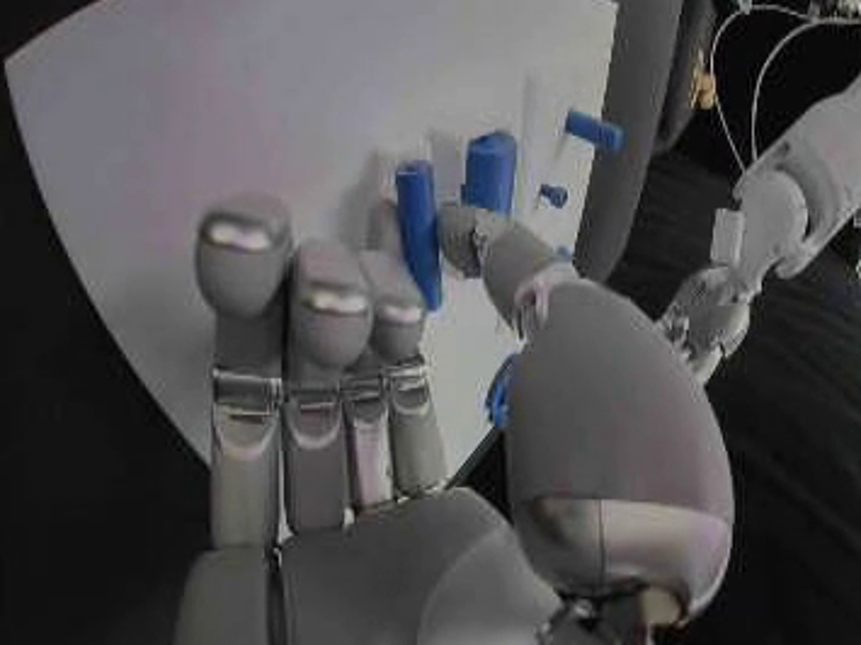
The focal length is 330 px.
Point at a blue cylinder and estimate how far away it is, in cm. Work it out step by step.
Location: (491, 161)
Edge pixels: (466, 168), (512, 174)
Size in pixels = √((512 − 466)² + (174 − 168)²) = 46 px
Actual size ≈ 2.1 cm
Distance = focal length × actual size / size in pixels = 330 × 2.1 / 46 = 15.1 cm
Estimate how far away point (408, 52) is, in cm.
11.4
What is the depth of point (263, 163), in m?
0.094
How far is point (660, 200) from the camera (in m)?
1.799
